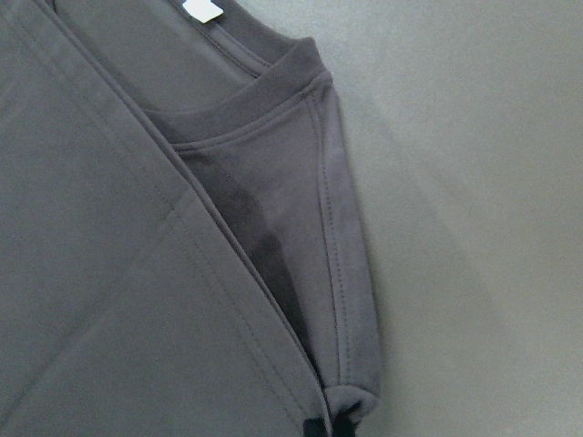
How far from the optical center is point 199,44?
0.738 ft

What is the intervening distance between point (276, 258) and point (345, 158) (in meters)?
0.058

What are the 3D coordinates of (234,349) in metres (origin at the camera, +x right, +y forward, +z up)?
(-0.027, 0.195, -0.061)

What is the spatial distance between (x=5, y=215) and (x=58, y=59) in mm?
100

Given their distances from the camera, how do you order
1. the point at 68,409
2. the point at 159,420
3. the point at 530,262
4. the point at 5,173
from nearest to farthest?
the point at 530,262, the point at 159,420, the point at 68,409, the point at 5,173

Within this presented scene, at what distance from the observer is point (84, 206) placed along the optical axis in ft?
0.794

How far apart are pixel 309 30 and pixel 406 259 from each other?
0.393ft

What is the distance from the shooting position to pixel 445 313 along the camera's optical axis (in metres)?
0.187

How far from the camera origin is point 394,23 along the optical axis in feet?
0.651

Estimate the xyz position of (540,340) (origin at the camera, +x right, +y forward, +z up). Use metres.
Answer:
(0.106, 0.180, -0.053)

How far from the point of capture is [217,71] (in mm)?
223

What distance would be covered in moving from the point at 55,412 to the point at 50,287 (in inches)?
2.80

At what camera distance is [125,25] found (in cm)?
24.1

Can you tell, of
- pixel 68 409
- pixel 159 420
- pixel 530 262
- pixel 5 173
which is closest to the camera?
pixel 530 262

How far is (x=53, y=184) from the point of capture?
24.9cm

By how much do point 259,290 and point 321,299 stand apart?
1.15 inches

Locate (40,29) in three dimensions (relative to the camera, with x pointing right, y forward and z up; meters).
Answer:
(-0.156, 0.259, 0.116)

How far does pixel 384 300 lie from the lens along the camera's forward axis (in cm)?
19.2

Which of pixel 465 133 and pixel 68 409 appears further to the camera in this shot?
pixel 68 409

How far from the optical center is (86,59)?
0.250 meters

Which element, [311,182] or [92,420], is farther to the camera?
[92,420]

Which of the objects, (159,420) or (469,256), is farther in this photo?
(159,420)

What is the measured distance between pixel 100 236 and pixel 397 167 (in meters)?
0.166
